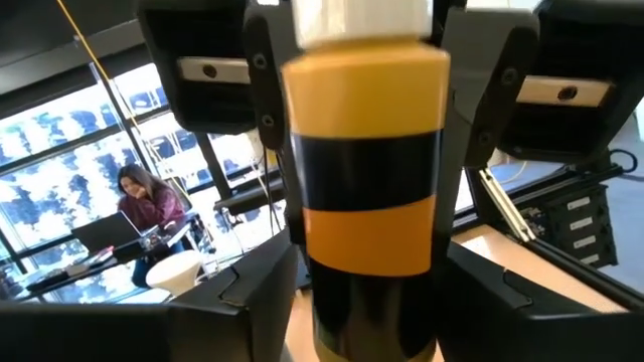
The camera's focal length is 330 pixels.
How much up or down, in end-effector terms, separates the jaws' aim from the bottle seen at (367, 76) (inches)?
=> up 2.1 inches
